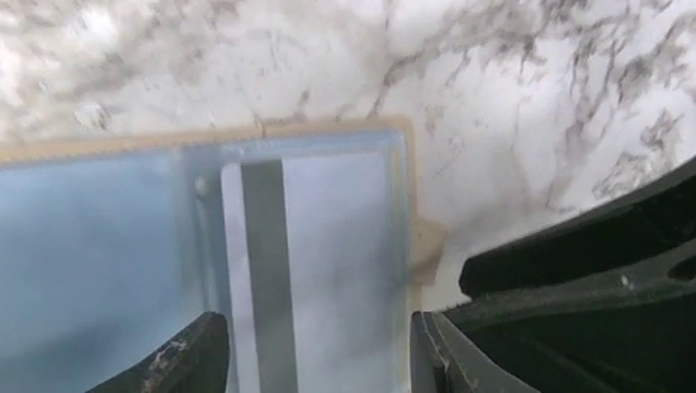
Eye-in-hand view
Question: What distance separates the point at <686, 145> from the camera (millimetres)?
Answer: 333 mm

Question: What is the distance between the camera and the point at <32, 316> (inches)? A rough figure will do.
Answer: 7 in

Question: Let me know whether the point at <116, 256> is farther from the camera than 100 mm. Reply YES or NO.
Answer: YES

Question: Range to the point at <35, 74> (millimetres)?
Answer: 167 mm

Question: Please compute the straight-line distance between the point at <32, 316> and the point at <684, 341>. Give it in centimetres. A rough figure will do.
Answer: 16 cm

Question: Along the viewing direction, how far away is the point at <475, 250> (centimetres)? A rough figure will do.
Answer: 26 cm

